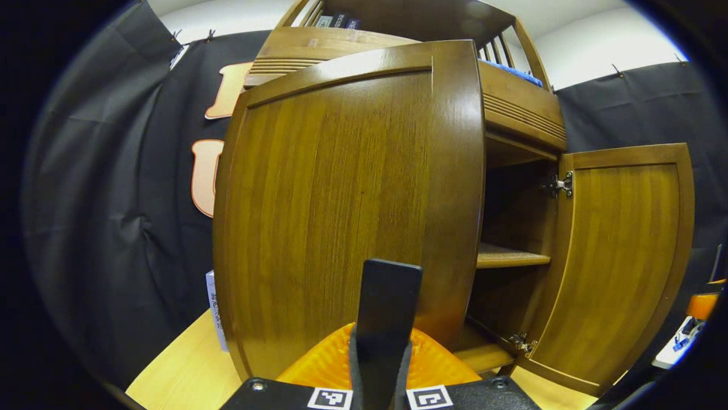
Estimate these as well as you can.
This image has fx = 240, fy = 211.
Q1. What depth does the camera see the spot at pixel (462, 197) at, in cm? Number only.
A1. 12.9

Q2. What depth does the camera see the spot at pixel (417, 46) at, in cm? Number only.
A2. 15.0

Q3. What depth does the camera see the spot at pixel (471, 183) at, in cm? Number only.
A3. 12.6

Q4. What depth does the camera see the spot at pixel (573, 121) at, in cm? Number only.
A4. 84.1

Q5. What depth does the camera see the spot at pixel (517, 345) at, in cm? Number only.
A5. 36.6

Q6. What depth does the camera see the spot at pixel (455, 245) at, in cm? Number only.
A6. 12.8

